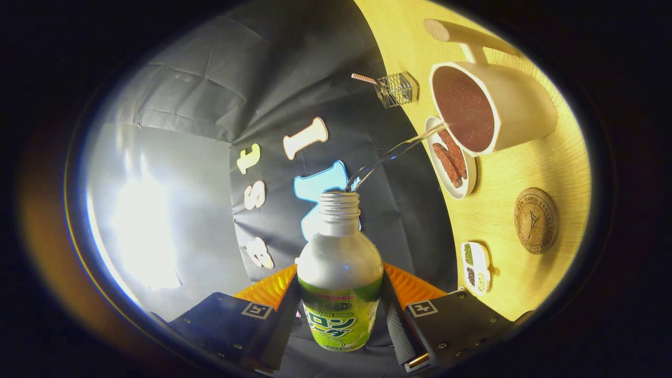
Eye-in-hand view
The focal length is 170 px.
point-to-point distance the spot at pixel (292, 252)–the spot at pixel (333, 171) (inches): 20.1
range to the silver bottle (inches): 3.9
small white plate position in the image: (459, 192)
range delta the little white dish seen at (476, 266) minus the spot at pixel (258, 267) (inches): -27.9
